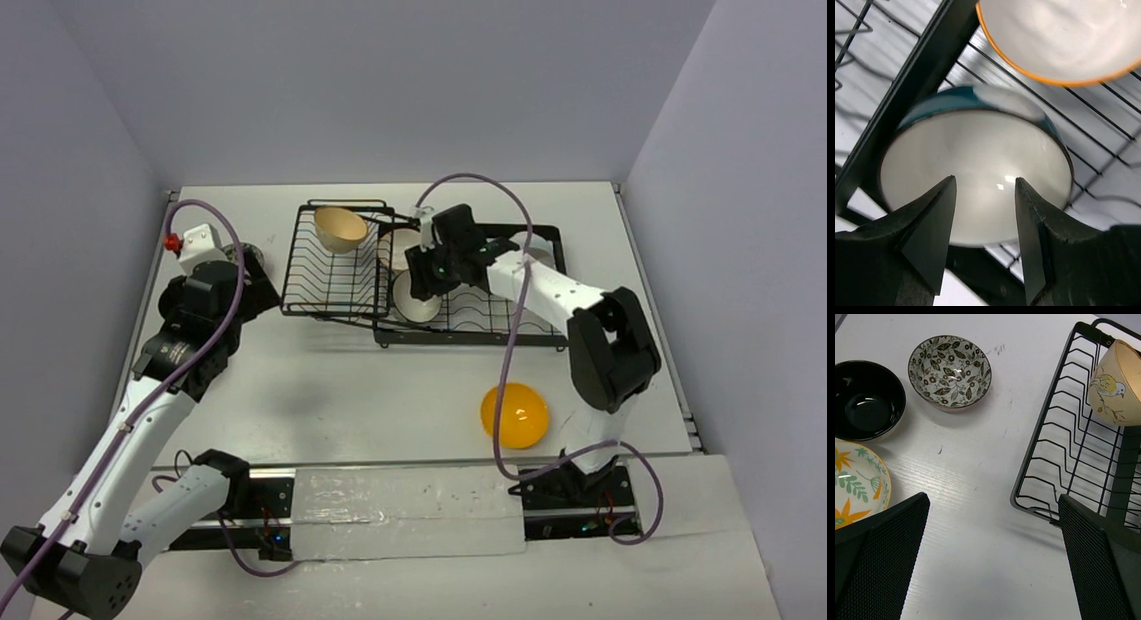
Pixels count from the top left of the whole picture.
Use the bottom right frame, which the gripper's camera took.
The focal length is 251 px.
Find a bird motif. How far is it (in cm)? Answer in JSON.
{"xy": [1110, 385], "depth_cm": 29.2}
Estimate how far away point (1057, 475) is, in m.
0.414
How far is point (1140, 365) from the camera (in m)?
0.341
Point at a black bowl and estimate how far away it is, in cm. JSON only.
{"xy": [857, 399], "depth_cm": 35.3}
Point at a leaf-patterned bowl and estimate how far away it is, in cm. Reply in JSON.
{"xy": [950, 371], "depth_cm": 40.2}
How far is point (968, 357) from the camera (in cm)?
38.9
